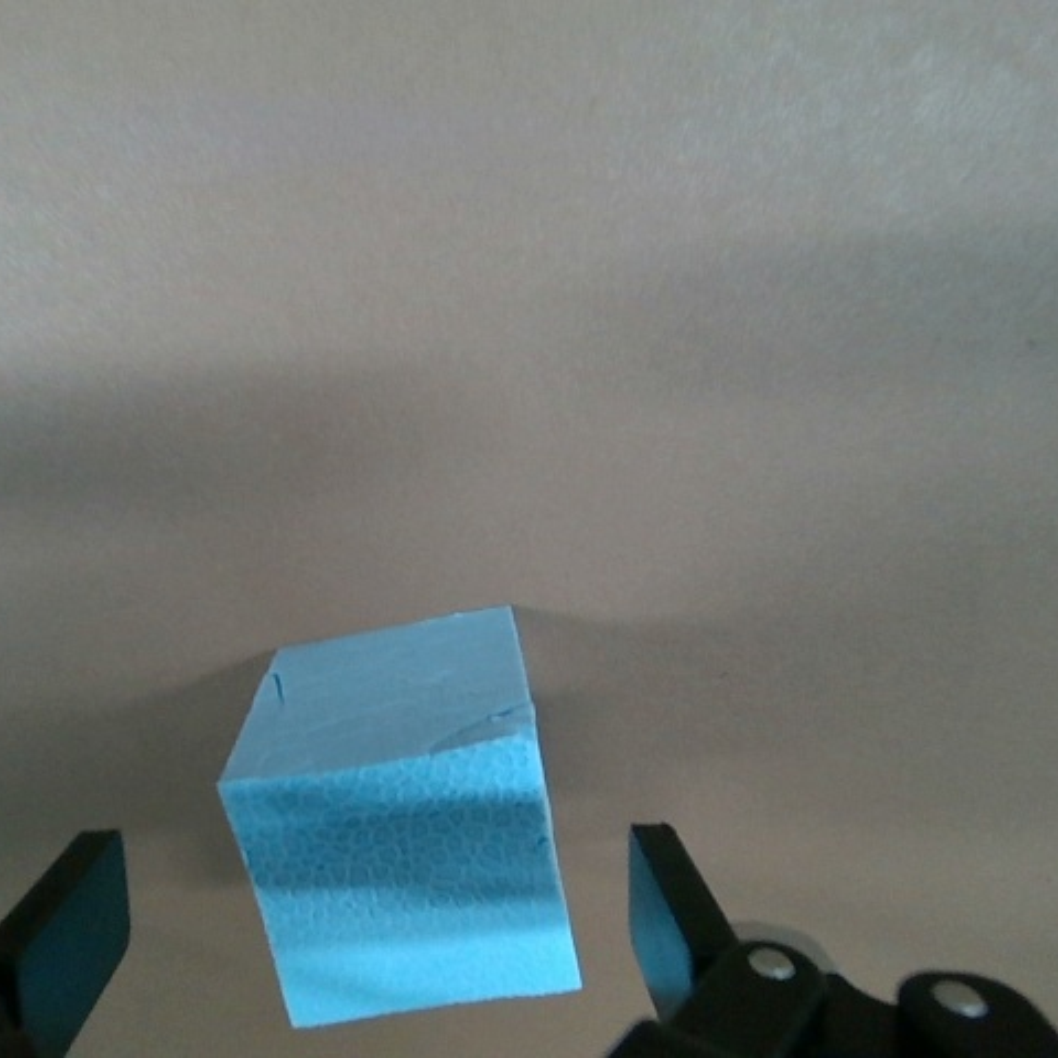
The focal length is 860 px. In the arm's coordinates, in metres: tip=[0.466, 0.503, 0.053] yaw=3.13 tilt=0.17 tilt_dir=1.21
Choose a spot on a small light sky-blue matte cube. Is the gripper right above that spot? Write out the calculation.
Small light sky-blue matte cube: pixel (404, 847)
Where the gripper would land: (379, 842)
Gap right in the picture: about 0.006 m
Gap up in the picture: about 0.005 m
Picture right, in the arm's axes = (cos(yaw), sin(yaw)) = (cos(3.13), sin(3.13)) = (-1.000, 0.012)
Picture up, in the arm's axes = (-sin(yaw), cos(yaw)) = (-0.012, -1.000)
Move = gap right * picture right + gap up * picture up = 0.006 * (-1.000, 0.012) + 0.005 * (-0.012, -1.000) = (-0.006, -0.005) m
Goal = tip + move = (0.466, 0.503) + (-0.006, -0.005) = (0.460, 0.498) m
Length of the move = sqrt((-0.006)^2 + (-0.005)^2) = 0.008 m
Lined up (within 0.02 m)? 0.008 < 0.02, so yes
